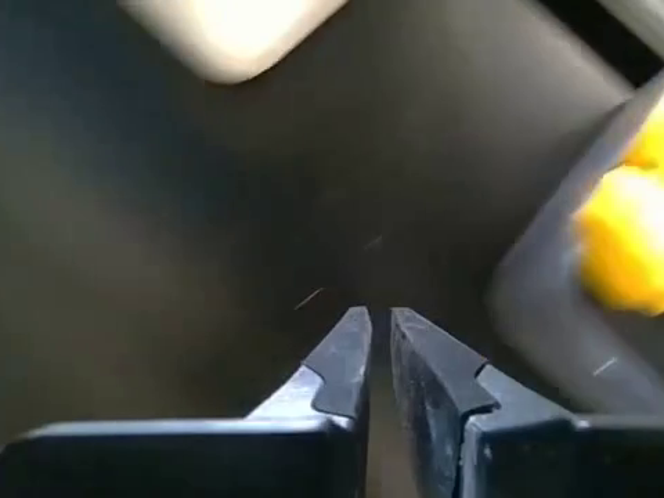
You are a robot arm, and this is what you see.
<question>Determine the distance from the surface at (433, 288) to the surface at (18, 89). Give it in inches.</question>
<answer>8.9 in.</answer>
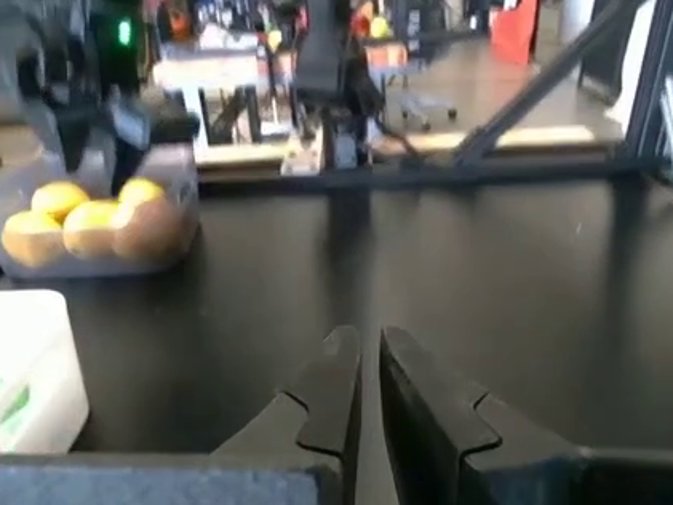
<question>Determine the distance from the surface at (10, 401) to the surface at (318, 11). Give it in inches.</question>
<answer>18.8 in.</answer>
